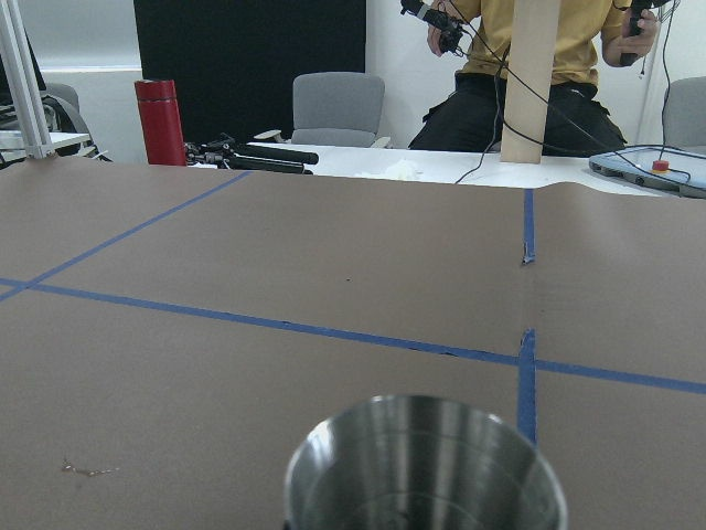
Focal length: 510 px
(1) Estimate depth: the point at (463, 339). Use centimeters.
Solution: 34.8
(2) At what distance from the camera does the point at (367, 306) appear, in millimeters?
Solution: 392
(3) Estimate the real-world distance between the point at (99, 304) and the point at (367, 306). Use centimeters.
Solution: 21.2
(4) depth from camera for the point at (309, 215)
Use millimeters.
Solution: 588
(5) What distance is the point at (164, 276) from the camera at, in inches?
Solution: 17.7
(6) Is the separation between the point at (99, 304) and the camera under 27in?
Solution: yes
